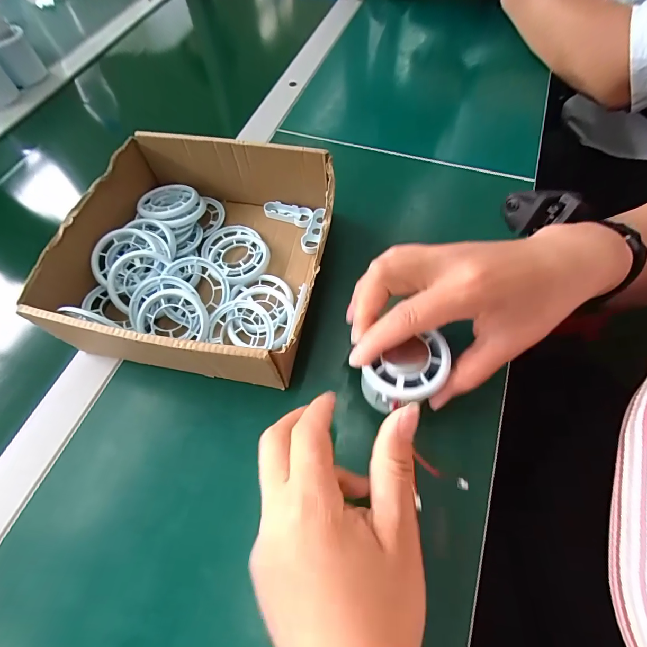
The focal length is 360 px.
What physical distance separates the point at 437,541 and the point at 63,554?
24.4 centimetres

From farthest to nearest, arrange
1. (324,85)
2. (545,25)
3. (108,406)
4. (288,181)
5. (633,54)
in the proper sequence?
(324,85) > (545,25) > (633,54) > (288,181) > (108,406)

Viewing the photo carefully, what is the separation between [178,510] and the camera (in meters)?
0.249

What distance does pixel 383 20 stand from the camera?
595 mm

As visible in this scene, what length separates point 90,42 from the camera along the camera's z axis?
0.711 m

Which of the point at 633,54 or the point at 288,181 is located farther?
the point at 633,54

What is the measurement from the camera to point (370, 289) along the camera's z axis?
0.222m

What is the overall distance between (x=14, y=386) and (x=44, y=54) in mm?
769

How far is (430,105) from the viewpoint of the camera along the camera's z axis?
0.682 metres

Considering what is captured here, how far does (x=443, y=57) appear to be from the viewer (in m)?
0.596

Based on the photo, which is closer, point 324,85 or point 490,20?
point 324,85

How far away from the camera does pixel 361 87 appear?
2.005ft

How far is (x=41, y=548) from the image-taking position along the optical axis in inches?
9.41

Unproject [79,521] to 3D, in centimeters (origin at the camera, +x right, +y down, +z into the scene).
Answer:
(-16.6, 13.5, 24.7)

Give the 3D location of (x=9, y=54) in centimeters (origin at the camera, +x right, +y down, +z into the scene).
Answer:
(-41.6, -35.6, 48.1)

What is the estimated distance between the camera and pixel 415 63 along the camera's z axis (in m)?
0.581

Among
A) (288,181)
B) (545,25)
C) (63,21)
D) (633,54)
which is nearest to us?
(288,181)

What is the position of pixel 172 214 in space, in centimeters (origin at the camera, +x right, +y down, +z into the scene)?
(-13.8, -10.0, 33.2)

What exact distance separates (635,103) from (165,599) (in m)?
0.665

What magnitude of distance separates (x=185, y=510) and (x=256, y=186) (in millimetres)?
284

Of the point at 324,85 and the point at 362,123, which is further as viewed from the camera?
the point at 362,123

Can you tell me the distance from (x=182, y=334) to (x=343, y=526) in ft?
0.681

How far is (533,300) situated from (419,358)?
0.081 metres
